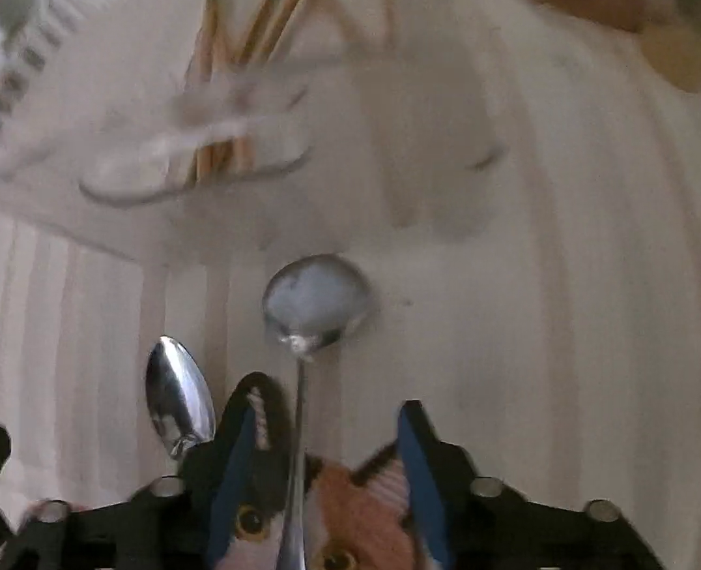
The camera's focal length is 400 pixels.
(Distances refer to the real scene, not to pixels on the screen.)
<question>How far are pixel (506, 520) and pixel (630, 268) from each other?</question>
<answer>Somewhere around 13 cm.</answer>
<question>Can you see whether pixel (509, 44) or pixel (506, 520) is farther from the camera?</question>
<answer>Pixel (509, 44) is deeper.</answer>
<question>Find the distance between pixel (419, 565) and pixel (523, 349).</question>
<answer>Looks like 9 cm.</answer>
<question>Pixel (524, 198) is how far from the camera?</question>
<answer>Roughly 16 cm.</answer>
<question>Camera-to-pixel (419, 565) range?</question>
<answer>About 12 cm.</answer>
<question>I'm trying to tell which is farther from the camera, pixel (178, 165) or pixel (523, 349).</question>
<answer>Pixel (178, 165) is the farther one.</answer>
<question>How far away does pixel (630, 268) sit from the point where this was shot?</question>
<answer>The depth is 14 cm.</answer>
